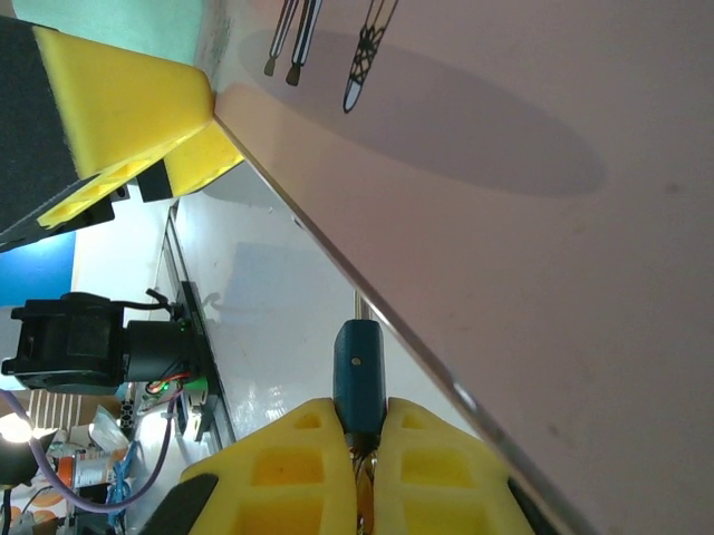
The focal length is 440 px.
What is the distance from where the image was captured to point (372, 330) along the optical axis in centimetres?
9.2

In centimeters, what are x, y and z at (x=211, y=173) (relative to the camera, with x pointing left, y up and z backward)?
(6.7, 4.4, -20.4)

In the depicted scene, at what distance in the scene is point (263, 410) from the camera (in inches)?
11.80

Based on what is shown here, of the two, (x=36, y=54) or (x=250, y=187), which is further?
(x=250, y=187)

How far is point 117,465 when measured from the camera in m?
0.752

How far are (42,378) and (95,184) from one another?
34.1cm

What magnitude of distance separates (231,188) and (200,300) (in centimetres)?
14.4

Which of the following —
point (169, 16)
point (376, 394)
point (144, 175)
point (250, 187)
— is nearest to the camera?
point (376, 394)

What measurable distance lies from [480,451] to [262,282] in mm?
266

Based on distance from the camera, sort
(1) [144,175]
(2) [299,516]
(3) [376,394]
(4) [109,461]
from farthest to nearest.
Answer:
(4) [109,461] > (1) [144,175] > (3) [376,394] > (2) [299,516]

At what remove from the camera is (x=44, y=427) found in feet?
2.620

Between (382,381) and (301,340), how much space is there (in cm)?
17.5

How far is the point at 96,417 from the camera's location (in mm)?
822

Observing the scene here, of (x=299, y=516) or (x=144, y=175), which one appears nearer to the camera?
(x=299, y=516)

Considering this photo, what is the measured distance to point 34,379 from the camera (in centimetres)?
37.3

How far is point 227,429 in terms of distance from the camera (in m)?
0.367

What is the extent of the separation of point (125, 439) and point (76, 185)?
82.5 centimetres

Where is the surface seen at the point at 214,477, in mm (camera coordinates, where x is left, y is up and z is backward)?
(21, -32, -66)

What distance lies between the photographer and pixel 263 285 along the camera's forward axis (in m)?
0.320

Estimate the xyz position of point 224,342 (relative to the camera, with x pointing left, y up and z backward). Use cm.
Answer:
(11.7, -6.7, -39.3)

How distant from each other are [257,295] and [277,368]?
6.7cm

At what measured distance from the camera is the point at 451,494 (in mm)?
63

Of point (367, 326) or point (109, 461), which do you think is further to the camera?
point (109, 461)
